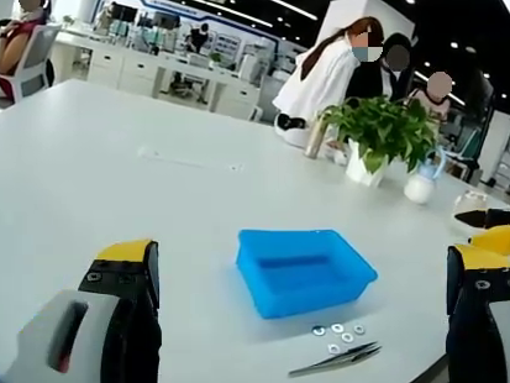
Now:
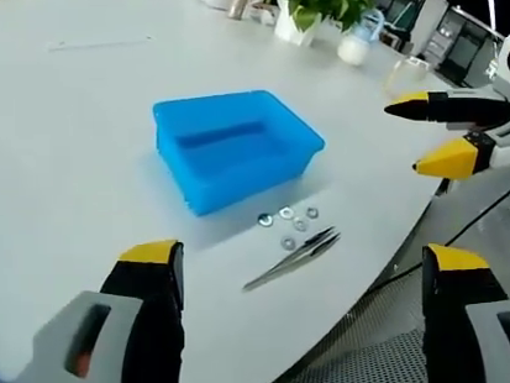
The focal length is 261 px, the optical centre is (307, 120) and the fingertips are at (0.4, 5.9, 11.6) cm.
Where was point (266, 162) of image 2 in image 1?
[326, 287]
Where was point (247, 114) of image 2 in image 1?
[315, 248]
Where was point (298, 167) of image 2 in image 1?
[353, 293]
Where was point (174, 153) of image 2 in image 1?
[253, 271]
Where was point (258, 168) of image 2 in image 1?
[319, 290]
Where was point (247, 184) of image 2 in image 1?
[308, 302]
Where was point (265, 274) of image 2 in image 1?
[309, 367]
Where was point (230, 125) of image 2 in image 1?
[300, 255]
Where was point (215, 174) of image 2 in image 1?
[284, 291]
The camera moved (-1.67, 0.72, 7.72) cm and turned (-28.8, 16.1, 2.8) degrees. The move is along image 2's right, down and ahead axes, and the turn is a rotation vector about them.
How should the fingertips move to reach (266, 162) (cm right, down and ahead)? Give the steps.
Match in image 1: (326, 287)
Lens distortion: too large to triangulate
Depth ≈ 24.7 cm
Right of the camera = (x − centre x) × depth / focal length = (266 − 307) × 24.7 / 261 = -3.9 cm
Down from the camera = (y − centre y) × depth / focal length = (162 − 120) × 24.7 / 261 = 4.0 cm
From the fingertips = (right, down, depth) − fingertips = (-3.9, 4.0, 24.7) − (0.4, 5.9, 11.6) = (-4.3, -1.9, 13.1) cm
Between the fingers? no
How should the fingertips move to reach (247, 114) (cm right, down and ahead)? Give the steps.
Match in image 1: (315, 248)
Lens distortion: too large to triangulate
Depth ≈ 35.2 cm
Right of the camera = (x − centre x) × depth / focal length = (247 − 307) × 35.2 / 261 = -8.1 cm
Down from the camera = (y − centre y) × depth / focal length = (114 − 120) × 35.2 / 261 = -0.8 cm
From the fingertips = (right, down, depth) − fingertips = (-8.1, -0.8, 35.2) − (0.4, 5.9, 11.6) = (-8.5, -6.7, 23.6) cm
Between the fingers? no
